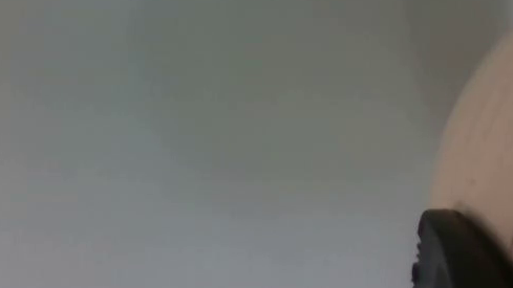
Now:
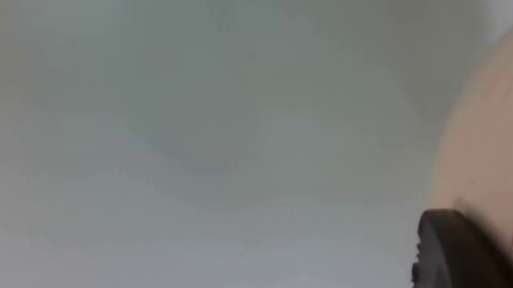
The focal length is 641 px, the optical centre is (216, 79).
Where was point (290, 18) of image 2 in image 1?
[387, 4]
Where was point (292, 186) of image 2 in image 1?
[371, 171]
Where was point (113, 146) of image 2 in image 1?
[204, 115]
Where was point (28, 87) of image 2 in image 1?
[129, 49]
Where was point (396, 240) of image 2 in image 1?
hidden
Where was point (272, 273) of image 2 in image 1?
[343, 254]
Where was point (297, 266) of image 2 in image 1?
[368, 249]
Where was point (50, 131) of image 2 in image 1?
[146, 94]
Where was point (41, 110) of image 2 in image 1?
[139, 73]
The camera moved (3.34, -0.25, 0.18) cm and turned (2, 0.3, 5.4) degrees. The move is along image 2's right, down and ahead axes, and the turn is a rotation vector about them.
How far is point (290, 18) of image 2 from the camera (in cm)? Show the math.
In image 1: (387, 4)
Lens distortion: small
With the camera's turn undone = (387, 4) rotated by (-2, -0.3, -5.4) degrees = (376, 11)
Parallax in x = 376 - 290 = 86 px
Pixels from centre = 376 - 216 = 160 px
Depth = (focal length * move right - pixels from centre * move ahead) / parallax = (641 * 3.34 - 160 * 0.18) / 86 = (2140.94 - 28.8) / 86 = 2112.14 / 86 = 24.6 cm
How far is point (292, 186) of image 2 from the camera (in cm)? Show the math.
In image 1: (371, 171)
Lens distortion: small
With the camera's turn undone = (371, 171) rotated by (-2, -0.3, -5.4) degrees = (377, 179)
Parallax in x = 377 - 292 = 85 px
Pixels from centre = 377 - 216 = 161 px
Depth = (focal length * move right - pixels from centre * move ahead) / parallax = (641 * 3.34 - 161 * 0.18) / 85 = (2140.94 - 28.98) / 85 = 2111.96 / 85 = 24.8 cm
